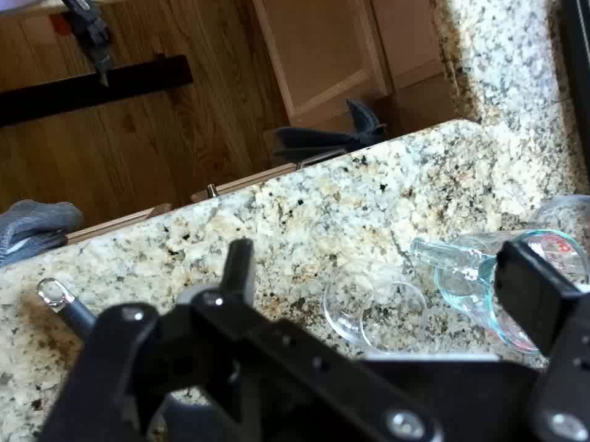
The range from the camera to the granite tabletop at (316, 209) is 47 cm.
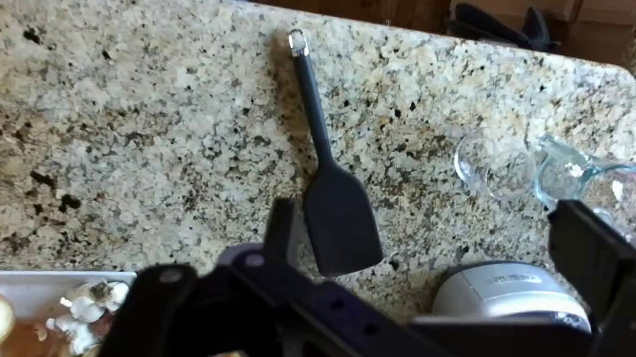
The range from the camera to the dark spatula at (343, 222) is 64 cm.
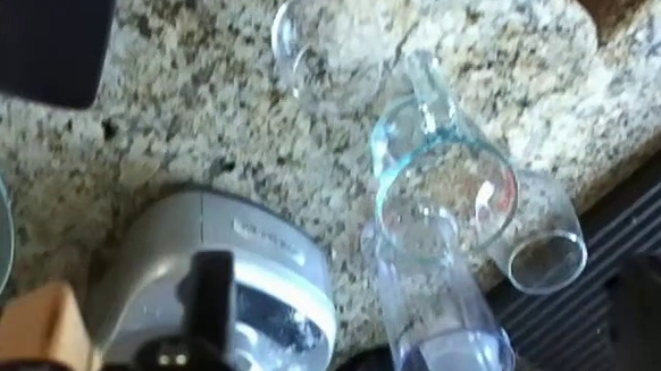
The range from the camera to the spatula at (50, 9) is 64 cm.
